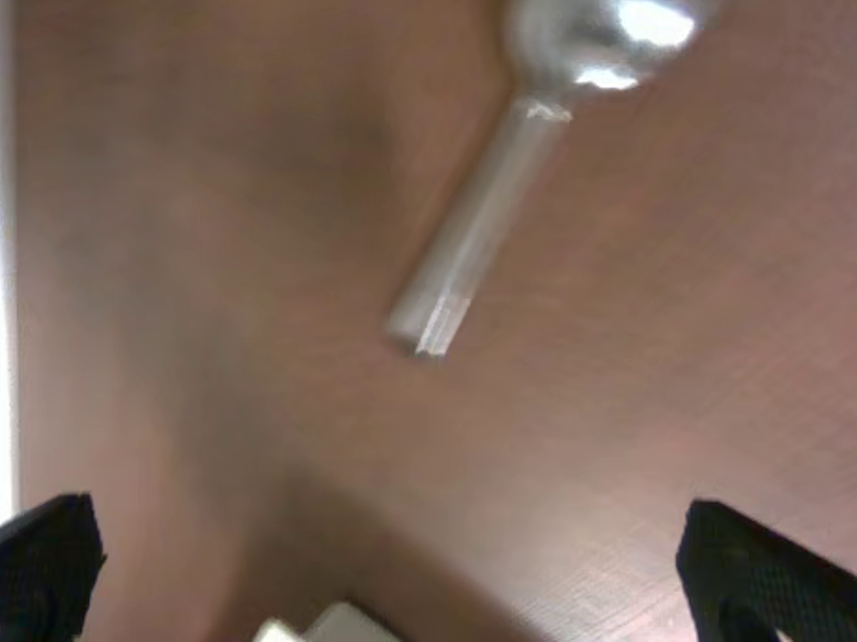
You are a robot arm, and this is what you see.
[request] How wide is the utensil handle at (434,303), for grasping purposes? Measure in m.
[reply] approximately 0.020 m
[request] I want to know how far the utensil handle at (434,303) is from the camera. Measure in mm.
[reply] approximately 241 mm
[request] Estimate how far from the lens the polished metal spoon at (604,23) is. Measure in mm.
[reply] approximately 170 mm
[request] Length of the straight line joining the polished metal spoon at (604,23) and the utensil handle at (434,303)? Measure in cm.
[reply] approximately 11.4 cm
